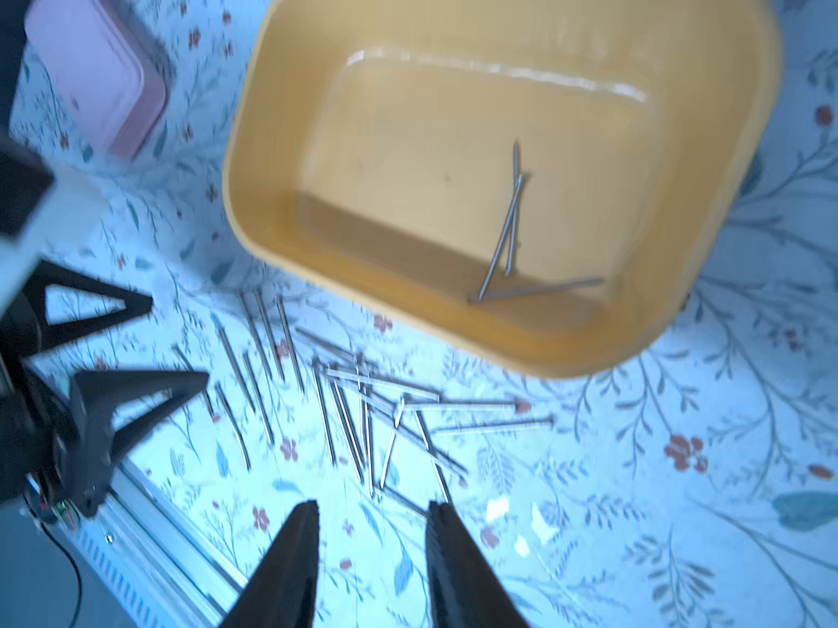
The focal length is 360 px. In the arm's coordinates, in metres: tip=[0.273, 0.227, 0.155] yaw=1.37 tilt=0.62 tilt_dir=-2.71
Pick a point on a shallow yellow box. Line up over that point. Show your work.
Shallow yellow box: at (393, 97)
Going straight down, the gripper lands at: (469, 406)
Offset right in the image ~ -0.050 m
Offset up in the image ~ 0.197 m
Image right, in the arm's axes = (cos(yaw), sin(yaw)) = (cos(1.37), sin(1.37)) = (0.199, 0.980)
Image up, in the arm's axes = (-sin(yaw), cos(yaw)) = (-0.980, 0.199)
Move = offset right * image right + offset up * image up = -0.050 * (0.199, 0.980) + 0.197 * (-0.980, 0.199) = (-0.203, -0.010) m
Goal = tip + move = (0.273, 0.227) + (-0.203, -0.010) = (0.070, 0.217) m
Length of the move = sqrt((-0.203)**2 + (-0.010)**2) = 0.203 m
Lined up already (within 0.02 m)? 0.203 >= 0.02, so no
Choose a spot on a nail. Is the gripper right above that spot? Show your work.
Nail: at (279, 298)
Going straight down, the gripper lands at: (469, 406)
Offset right in the image ~ -0.150 m
Offset up in the image ~ 0.069 m
Image right, in the arm's axes = (cos(yaw), sin(yaw)) = (cos(1.37), sin(1.37)) = (0.199, 0.980)
Image up, in the arm's axes = (-sin(yaw), cos(yaw)) = (-0.980, 0.199)
Move = offset right * image right + offset up * image up = -0.150 * (0.199, 0.980) + 0.069 * (-0.980, 0.199) = (-0.097, -0.133) m
Goal = tip + move = (0.273, 0.227) + (-0.097, -0.133) = (0.176, 0.094) m
Length of the move = sqrt((-0.097)**2 + (-0.133)**2) = 0.165 m
Lined up (within 0.02 m)? 0.165 >= 0.02, so no
